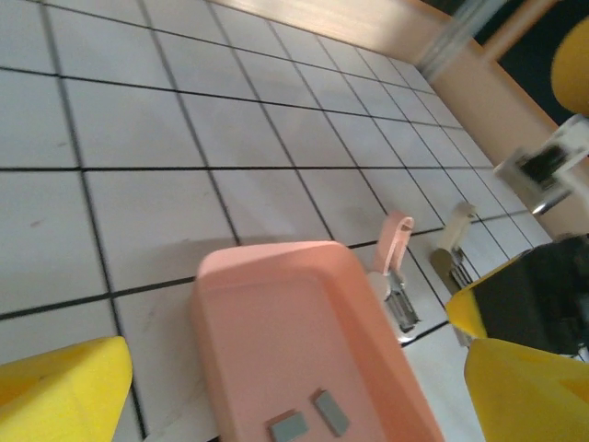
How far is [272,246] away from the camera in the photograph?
0.250 meters

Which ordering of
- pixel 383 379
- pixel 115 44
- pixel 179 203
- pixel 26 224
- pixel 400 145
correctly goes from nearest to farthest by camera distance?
pixel 26 224, pixel 383 379, pixel 179 203, pixel 115 44, pixel 400 145

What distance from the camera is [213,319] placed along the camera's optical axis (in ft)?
0.803

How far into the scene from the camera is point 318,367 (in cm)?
26.3

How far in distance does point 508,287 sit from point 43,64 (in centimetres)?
38.5

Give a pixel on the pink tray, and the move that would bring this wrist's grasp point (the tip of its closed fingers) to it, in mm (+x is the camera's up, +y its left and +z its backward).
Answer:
[276,304], offset (-27, 14, -182)

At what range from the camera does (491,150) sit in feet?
2.440

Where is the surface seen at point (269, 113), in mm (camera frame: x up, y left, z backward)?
(125, 27, -418)

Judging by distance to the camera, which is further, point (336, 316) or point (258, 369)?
point (336, 316)

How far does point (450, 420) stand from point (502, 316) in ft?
0.415

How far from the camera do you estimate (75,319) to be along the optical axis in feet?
0.674

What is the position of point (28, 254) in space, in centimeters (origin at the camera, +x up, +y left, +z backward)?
(-1.9, 15.6, -21.3)

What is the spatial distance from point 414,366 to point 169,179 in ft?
0.848

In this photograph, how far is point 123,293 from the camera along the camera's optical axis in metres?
0.227

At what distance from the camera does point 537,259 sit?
0.698ft

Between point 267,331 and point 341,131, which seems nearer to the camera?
point 267,331

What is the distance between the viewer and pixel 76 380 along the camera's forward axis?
0.073 m

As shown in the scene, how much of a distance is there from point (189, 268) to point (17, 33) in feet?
0.821
